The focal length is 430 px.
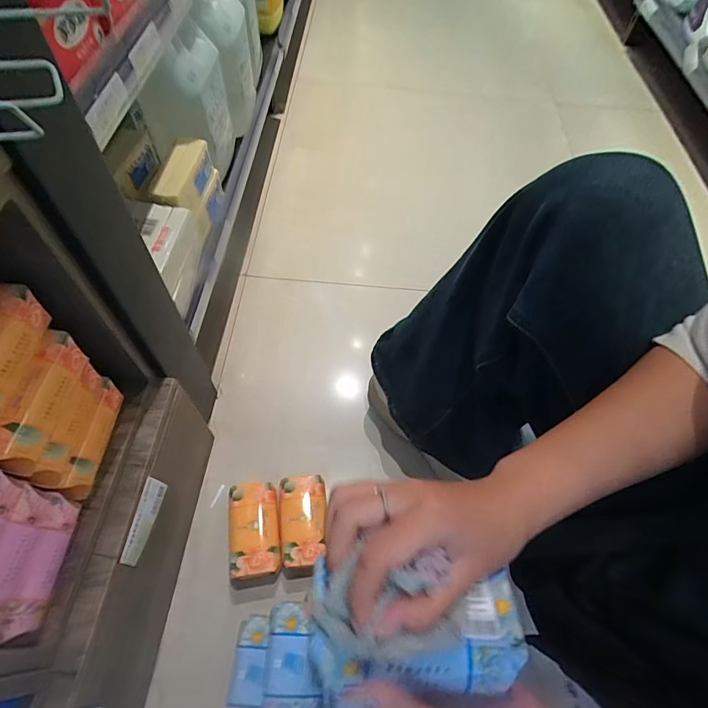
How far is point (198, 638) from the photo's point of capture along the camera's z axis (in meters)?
0.58

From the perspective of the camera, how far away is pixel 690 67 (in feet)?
3.42

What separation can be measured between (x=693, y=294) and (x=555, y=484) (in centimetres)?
20.0

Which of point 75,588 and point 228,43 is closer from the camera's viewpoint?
point 75,588

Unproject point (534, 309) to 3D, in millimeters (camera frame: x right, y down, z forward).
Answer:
(152, -37, 361)

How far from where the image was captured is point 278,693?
0.48 metres

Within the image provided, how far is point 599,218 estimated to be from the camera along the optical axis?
1.076 feet

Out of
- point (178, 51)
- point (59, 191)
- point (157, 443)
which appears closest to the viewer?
point (59, 191)

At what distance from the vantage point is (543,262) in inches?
13.78

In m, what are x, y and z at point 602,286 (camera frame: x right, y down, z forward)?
(0.196, -0.053, 0.339)

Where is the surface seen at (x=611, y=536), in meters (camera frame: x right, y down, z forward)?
(0.226, 0.160, 0.377)

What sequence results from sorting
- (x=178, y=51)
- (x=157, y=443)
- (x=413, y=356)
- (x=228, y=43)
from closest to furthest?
(x=157, y=443), (x=413, y=356), (x=178, y=51), (x=228, y=43)

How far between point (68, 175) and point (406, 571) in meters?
0.37

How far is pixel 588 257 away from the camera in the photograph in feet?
1.10

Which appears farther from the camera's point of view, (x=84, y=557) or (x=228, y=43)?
(x=228, y=43)

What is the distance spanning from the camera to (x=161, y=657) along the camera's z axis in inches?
22.12

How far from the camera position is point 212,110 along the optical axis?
2.346 feet

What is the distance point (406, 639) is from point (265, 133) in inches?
52.33

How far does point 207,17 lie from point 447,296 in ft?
2.17

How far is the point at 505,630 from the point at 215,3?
98.4 cm

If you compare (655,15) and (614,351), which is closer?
(614,351)

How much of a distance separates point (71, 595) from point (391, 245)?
1014 mm

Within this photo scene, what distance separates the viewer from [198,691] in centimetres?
55.2
